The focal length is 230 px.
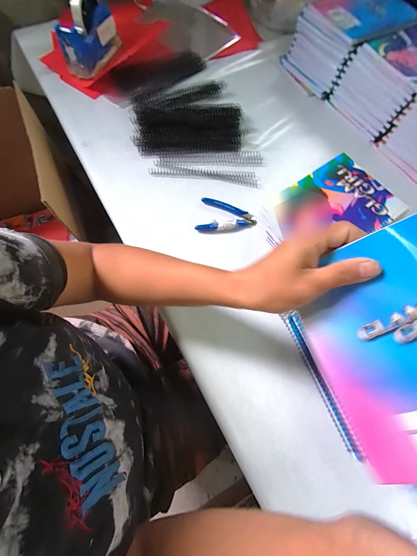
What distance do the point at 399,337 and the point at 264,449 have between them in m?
0.237

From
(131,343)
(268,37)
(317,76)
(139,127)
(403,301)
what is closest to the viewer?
(403,301)

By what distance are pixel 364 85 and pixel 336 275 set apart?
1.803 feet

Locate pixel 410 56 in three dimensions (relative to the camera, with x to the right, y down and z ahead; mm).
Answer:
(385, -422, 444)

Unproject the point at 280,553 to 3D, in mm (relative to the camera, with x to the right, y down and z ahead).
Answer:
(62, 236, 200)

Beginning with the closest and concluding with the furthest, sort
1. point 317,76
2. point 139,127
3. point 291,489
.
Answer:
point 291,489
point 139,127
point 317,76

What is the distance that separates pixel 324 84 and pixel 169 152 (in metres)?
0.404

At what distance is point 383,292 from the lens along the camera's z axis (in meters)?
0.189

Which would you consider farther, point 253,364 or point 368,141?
point 368,141

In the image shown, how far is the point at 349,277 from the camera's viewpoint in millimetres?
187

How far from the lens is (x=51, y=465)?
7.30 inches

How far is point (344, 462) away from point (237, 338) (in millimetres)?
206

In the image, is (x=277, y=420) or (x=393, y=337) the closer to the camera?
(x=393, y=337)

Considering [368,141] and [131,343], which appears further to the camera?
[368,141]

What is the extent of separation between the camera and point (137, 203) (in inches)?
19.48

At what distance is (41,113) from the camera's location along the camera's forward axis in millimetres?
811

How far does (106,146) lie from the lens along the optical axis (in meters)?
0.489

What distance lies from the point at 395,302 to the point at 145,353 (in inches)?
15.28

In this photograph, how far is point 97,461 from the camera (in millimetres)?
213

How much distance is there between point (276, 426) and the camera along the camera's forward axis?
1.061 ft

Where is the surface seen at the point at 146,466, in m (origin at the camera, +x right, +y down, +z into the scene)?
(-0.096, 0.290, 0.358)

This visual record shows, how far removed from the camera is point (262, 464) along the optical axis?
0.308 m

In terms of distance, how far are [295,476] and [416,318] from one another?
0.862 feet
